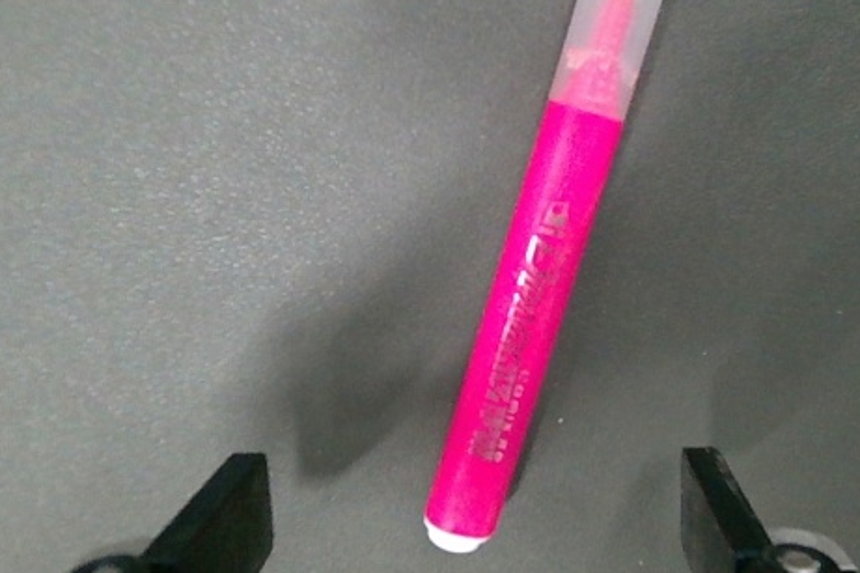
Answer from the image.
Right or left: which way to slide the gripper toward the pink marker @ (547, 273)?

right

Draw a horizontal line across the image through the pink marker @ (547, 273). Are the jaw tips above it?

no

